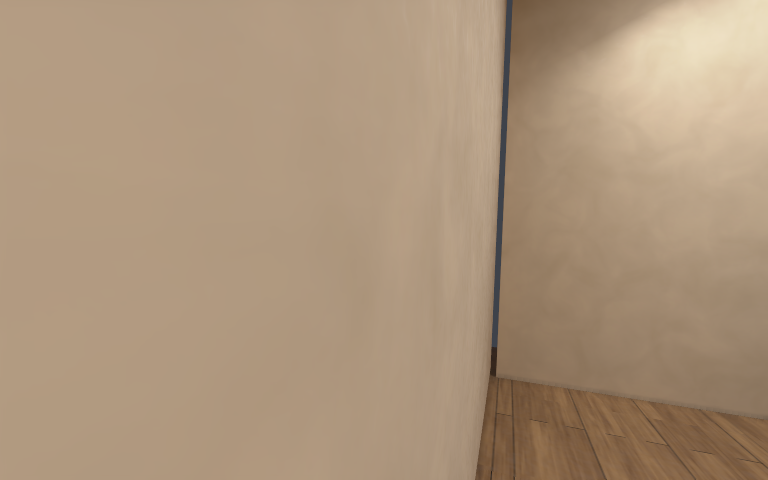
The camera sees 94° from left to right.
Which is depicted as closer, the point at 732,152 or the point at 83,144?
the point at 83,144

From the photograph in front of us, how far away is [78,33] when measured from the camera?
3.88 inches

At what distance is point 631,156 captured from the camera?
309.4 centimetres

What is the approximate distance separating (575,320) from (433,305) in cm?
313.9

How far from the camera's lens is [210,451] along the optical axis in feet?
0.49

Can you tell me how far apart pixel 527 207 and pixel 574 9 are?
1.82 meters

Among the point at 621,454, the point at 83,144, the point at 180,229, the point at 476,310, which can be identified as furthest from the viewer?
the point at 621,454

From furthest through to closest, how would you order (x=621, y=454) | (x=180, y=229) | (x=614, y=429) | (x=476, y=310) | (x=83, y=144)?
(x=614, y=429), (x=621, y=454), (x=476, y=310), (x=180, y=229), (x=83, y=144)

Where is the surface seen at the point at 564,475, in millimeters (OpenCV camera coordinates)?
(1004, 1310, 2007)

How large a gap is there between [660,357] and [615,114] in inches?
82.53

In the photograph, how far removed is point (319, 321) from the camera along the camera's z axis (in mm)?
234

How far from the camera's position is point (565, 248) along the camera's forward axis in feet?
10.67

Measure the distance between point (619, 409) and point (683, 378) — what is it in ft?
2.08

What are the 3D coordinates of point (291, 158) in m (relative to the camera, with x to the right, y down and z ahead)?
(-0.050, -0.044, 0.197)

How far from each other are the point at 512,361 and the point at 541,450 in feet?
3.87

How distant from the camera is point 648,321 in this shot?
3.04m

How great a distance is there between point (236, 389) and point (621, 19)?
163.45 inches

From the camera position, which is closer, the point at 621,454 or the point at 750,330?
the point at 621,454

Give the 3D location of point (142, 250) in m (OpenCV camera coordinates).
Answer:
(-0.079, 0.003, 0.119)

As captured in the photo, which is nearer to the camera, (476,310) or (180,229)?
(180,229)

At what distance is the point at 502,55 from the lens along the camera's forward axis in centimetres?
317.2

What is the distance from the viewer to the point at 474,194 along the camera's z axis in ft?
4.00

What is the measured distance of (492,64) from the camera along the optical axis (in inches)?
73.30
